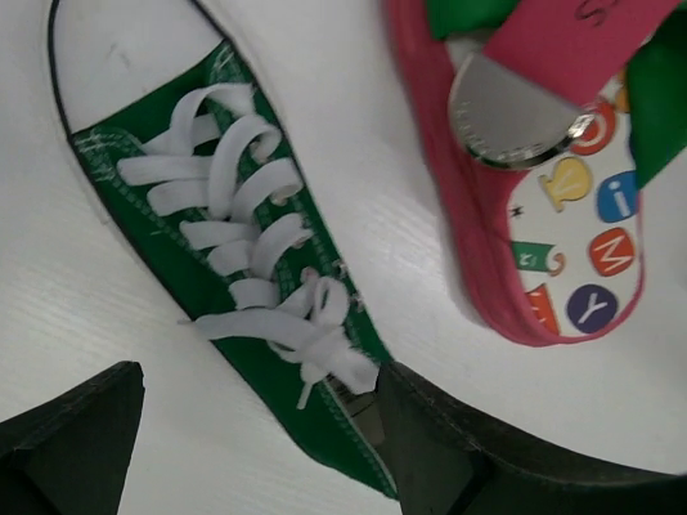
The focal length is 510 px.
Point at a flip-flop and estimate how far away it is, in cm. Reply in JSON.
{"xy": [548, 234], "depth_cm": 23.1}
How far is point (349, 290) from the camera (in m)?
0.23
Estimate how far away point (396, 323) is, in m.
0.27
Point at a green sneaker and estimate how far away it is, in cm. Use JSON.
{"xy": [179, 142], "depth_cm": 18.5}
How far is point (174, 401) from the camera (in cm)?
27.0
